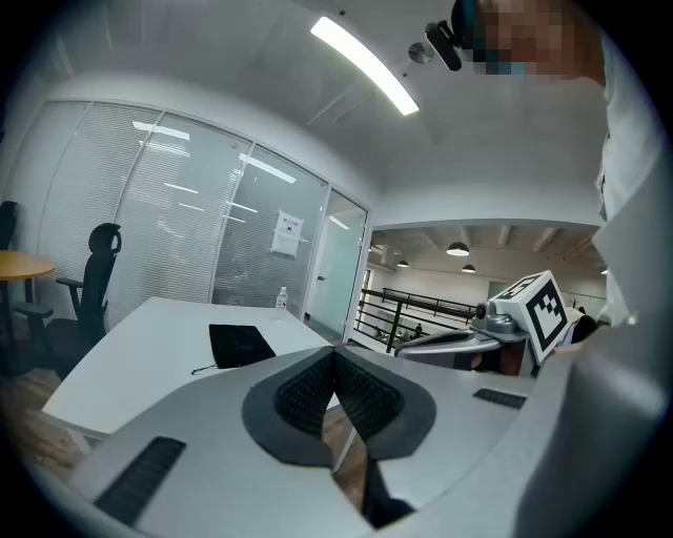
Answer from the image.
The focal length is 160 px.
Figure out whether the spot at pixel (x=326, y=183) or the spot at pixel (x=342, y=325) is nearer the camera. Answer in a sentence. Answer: Of the spot at pixel (x=326, y=183) and the spot at pixel (x=342, y=325), the one nearer the lens is the spot at pixel (x=326, y=183).
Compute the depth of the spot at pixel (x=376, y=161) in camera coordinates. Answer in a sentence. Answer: The camera is separated from the spot at pixel (x=376, y=161) by 8.8 feet.
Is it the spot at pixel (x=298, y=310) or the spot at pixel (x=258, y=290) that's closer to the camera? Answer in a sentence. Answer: Between the spot at pixel (x=298, y=310) and the spot at pixel (x=258, y=290), the one that comes first in depth is the spot at pixel (x=258, y=290).
